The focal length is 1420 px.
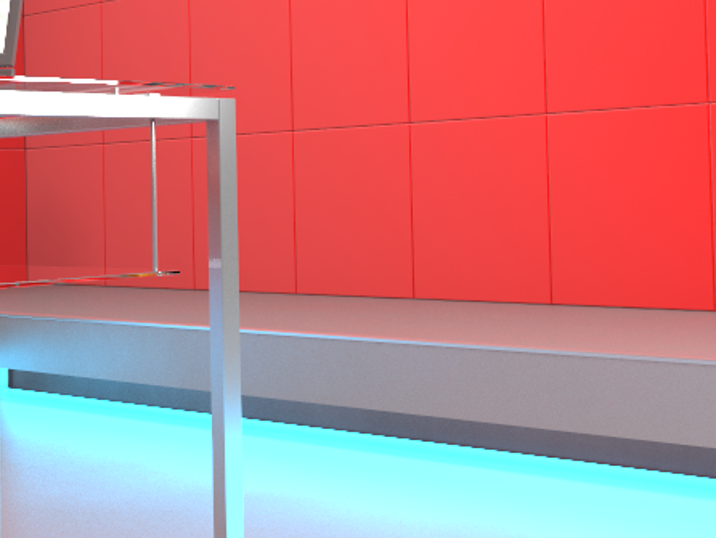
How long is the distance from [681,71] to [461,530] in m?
1.47

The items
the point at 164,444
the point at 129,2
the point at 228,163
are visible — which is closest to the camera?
the point at 228,163

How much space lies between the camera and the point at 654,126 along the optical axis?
3446 mm

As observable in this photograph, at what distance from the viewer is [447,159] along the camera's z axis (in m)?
3.95

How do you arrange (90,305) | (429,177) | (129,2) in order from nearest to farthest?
(429,177), (90,305), (129,2)

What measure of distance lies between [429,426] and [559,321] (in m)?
0.38

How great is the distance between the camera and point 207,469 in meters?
3.03

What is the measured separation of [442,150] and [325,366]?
101cm

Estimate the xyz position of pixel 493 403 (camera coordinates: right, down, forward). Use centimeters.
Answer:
(27, 26, 282)

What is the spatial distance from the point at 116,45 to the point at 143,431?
1.92 m

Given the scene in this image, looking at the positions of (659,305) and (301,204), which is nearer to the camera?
(659,305)

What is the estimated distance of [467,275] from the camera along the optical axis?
3.92 metres

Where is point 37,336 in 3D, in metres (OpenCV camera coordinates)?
(-0.85, 0.17, 3.98)

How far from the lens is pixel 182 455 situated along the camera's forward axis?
3208mm

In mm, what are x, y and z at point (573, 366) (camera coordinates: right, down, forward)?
(404, 184, 2670)

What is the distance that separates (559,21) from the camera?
3.64 meters

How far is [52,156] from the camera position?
537 centimetres

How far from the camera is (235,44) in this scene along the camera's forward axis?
459 cm

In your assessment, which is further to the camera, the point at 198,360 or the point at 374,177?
the point at 374,177

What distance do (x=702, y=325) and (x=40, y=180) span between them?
3075 mm

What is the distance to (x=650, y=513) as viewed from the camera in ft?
8.00

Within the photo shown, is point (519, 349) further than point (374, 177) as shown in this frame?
No

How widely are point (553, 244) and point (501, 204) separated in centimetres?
20
